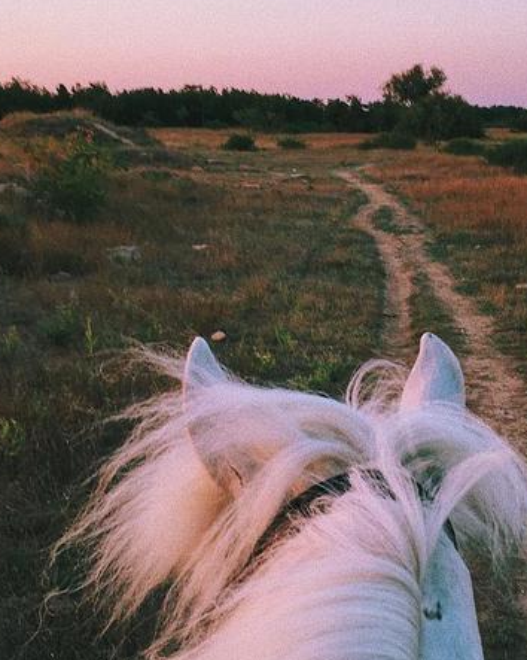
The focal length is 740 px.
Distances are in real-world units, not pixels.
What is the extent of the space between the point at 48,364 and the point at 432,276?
564cm

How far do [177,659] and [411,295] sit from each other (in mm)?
7852

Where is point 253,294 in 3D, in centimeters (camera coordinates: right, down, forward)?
(-10, -39, 807)

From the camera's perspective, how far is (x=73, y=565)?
3.27 metres

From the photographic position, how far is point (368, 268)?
10.2 m

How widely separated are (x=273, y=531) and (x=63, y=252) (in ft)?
28.1

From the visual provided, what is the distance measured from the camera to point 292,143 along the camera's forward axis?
43.4m

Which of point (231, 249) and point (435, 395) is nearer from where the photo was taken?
point (435, 395)

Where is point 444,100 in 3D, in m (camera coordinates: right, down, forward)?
(12.16, -15.38, 49.04)

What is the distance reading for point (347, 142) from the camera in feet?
154

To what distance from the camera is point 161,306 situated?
293 inches

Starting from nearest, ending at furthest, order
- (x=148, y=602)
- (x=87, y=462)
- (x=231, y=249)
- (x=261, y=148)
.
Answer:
(x=148, y=602), (x=87, y=462), (x=231, y=249), (x=261, y=148)

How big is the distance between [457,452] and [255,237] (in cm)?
1105

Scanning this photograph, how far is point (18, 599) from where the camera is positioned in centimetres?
303

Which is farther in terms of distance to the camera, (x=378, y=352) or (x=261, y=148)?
(x=261, y=148)

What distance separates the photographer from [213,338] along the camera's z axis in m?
6.58

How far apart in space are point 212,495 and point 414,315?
6.64m

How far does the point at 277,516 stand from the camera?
125 centimetres

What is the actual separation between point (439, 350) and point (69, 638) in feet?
6.19

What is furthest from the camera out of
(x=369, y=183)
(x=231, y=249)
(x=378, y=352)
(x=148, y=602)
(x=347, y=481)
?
(x=369, y=183)

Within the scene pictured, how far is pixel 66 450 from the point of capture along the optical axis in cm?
421

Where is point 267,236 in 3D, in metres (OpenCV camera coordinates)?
(0.08, -1.59, 12.54)

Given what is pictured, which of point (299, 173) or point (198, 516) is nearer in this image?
point (198, 516)
